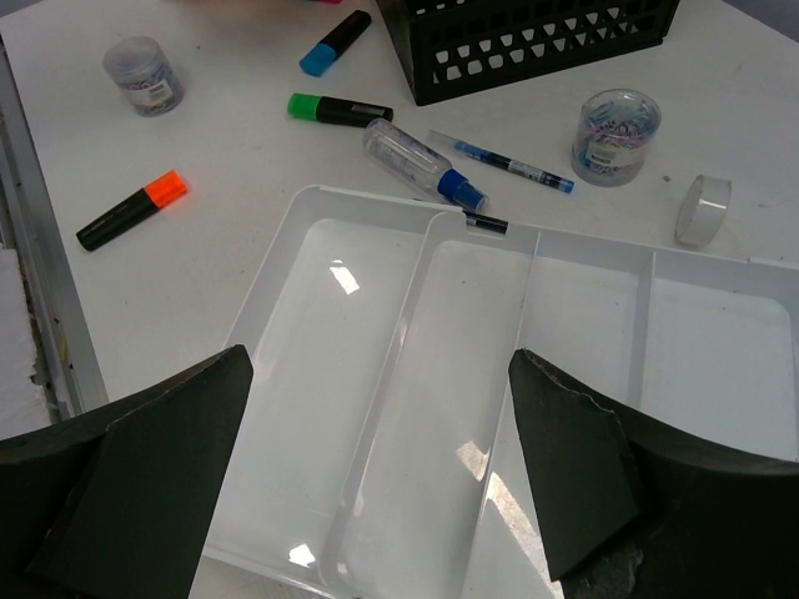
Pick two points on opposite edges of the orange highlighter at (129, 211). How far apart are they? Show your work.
Actual span ~ 10.5 cm
Edge pixels: (81, 242), (182, 179)
Apparent span = sqrt((182 - 81)**2 + (242 - 179)**2) = 119 px
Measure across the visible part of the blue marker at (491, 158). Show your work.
Actual span ~ 13.8 cm
Edge pixels: (431, 136), (572, 188)
Apparent span = sqrt((572 - 431)**2 + (188 - 136)**2) = 150 px
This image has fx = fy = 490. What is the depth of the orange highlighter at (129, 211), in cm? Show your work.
Distance = focal length * actual span / apparent span = 490 * 10.5 / 119 = 43.2 cm
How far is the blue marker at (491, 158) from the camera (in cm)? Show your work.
Distance = focal length * actual span / apparent span = 490 * 13.8 / 150 = 45.1 cm
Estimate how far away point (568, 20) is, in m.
0.479
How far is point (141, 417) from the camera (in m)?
0.091
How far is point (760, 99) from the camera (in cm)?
44.1
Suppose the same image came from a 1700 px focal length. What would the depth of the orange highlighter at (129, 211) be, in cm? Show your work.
Distance = focal length * actual span / apparent span = 1700 * 10.5 / 119 = 150.0 cm
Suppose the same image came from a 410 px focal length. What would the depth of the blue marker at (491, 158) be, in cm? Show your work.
Distance = focal length * actual span / apparent span = 410 * 13.8 / 150 = 37.7 cm
